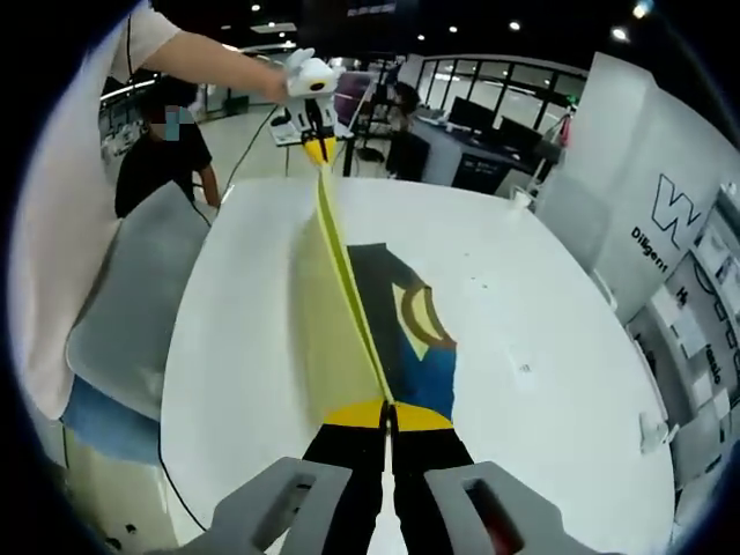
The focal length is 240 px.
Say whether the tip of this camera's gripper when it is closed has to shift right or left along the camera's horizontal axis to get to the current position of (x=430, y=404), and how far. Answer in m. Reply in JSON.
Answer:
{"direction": "right", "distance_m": 0.053}

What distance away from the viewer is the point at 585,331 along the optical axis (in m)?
0.479

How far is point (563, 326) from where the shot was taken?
0.471m

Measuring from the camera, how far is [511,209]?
87.3 centimetres

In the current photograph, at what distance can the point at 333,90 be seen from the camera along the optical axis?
0.287 metres

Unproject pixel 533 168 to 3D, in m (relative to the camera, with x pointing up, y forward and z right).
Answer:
(1.274, 1.989, 1.574)

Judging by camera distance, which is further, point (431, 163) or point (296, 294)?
point (431, 163)

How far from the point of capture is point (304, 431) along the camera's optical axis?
254 mm

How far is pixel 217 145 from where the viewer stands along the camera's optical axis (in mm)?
2899

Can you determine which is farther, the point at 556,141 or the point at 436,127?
the point at 436,127

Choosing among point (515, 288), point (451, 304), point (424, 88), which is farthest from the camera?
point (424, 88)

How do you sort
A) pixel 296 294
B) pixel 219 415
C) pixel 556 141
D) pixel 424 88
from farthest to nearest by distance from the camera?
pixel 424 88, pixel 556 141, pixel 296 294, pixel 219 415

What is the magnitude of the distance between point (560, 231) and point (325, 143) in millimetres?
1124

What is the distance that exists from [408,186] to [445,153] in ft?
5.664

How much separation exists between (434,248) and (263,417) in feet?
1.579

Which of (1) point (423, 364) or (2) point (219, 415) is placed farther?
(1) point (423, 364)

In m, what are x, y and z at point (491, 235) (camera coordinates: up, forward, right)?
(0.162, 0.668, 0.323)

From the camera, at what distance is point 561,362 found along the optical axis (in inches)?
15.67

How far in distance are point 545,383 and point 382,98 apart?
3.380 m

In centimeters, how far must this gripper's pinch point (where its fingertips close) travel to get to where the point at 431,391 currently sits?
21.6

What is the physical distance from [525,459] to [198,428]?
0.467 metres

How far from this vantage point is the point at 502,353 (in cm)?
39.0

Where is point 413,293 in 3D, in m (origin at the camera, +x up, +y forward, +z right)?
(-0.006, 0.441, 0.054)

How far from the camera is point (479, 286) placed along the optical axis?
0.498m

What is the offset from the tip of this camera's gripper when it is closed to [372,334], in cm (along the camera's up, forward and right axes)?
(-1.3, 23.9, -2.7)

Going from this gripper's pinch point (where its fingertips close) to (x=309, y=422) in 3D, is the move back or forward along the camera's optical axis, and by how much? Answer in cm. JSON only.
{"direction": "forward", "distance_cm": 13.6}

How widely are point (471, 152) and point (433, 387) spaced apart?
2.216 m
